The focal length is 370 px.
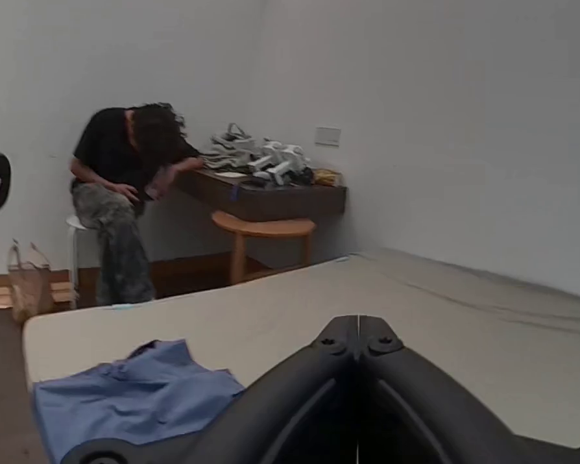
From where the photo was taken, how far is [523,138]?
3.886 ft

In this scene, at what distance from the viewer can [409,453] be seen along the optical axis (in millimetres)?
71

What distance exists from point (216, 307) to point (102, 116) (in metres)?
1.159

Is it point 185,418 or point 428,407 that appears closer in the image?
point 428,407

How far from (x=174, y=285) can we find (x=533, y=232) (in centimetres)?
200.3

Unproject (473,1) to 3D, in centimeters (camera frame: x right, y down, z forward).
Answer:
(76.9, -98.4, 122.5)

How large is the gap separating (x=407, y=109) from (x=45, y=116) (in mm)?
1870

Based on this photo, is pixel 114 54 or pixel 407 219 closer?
pixel 407 219

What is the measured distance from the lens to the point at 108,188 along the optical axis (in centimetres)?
159.4

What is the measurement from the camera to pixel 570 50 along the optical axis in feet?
3.185

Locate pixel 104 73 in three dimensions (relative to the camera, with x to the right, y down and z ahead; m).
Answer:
(-1.073, -0.813, 1.778)

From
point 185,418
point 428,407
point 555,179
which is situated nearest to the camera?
point 428,407

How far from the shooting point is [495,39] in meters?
1.192

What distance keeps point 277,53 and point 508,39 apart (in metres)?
1.496

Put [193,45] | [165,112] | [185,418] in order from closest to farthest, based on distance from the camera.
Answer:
[185,418] < [165,112] < [193,45]

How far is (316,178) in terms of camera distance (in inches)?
72.89

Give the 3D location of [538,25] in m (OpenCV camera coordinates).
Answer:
(0.958, -0.788, 1.042)

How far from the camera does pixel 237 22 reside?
86.23 inches

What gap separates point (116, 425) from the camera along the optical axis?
538 mm

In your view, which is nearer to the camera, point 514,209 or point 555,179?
point 555,179

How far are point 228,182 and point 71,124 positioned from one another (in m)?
0.989

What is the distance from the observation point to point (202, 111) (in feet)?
7.305

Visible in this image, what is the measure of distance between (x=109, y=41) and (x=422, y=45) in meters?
1.684
